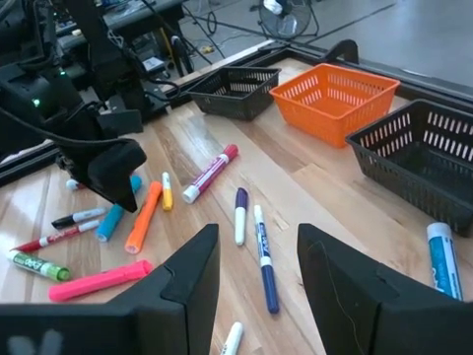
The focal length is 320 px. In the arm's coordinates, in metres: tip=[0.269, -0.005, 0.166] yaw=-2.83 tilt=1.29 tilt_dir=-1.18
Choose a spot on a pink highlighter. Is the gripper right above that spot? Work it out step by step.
Pink highlighter: at (129, 272)
Going straight down, the gripper lands: below the picture
Gap right in the picture: about -0.168 m
Gap up in the picture: about 0.140 m
Picture right, in the arm's axes = (cos(yaw), sin(yaw)) = (cos(-2.83), sin(-2.83)) = (-0.952, -0.307)
Picture up, in the arm's axes = (-sin(yaw), cos(yaw)) = (0.307, -0.952)
Move = gap right * picture right + gap up * picture up = -0.168 * (-0.952, -0.307) + 0.140 * (0.307, -0.952) = (0.203, -0.082) m
New position = tip + move = (0.269, -0.005) + (0.203, -0.082) = (0.472, -0.087) m
Distance to move = sqrt(0.203^2 + (-0.082)^2) = 0.219 m
Lined up (within 0.02 m)? 0.219 >= 0.02, so no
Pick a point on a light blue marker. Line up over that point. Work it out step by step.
Light blue marker: at (104, 231)
Going straight down, the gripper lands: below the picture
Gap right in the picture: about -0.225 m
Gap up in the picture: about 0.218 m
Picture right, in the arm's axes = (cos(yaw), sin(yaw)) = (cos(-2.83), sin(-2.83)) = (-0.952, -0.307)
Picture up, in the arm's axes = (-sin(yaw), cos(yaw)) = (0.307, -0.952)
Move = gap right * picture right + gap up * picture up = -0.225 * (-0.952, -0.307) + 0.218 * (0.307, -0.952) = (0.281, -0.138) m
New position = tip + move = (0.269, -0.005) + (0.281, -0.138) = (0.550, -0.143) m
Distance to move = sqrt(0.281^2 + (-0.138)^2) = 0.313 m
Already lined up (within 0.02 m)? 0.313 >= 0.02, so no
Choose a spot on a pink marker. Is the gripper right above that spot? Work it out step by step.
Pink marker: at (223, 159)
Going straight down, the gripper lands: below the picture
Gap right in the picture: about -0.063 m
Gap up in the picture: about 0.316 m
Picture right, in the arm's axes = (cos(yaw), sin(yaw)) = (cos(-2.83), sin(-2.83)) = (-0.952, -0.307)
Picture up, in the arm's axes = (-sin(yaw), cos(yaw)) = (0.307, -0.952)
Move = gap right * picture right + gap up * picture up = -0.063 * (-0.952, -0.307) + 0.316 * (0.307, -0.952) = (0.157, -0.281) m
New position = tip + move = (0.269, -0.005) + (0.157, -0.281) = (0.426, -0.286) m
Distance to move = sqrt(0.157^2 + (-0.281)^2) = 0.322 m
Lined up (within 0.02 m)? 0.322 >= 0.02, so no
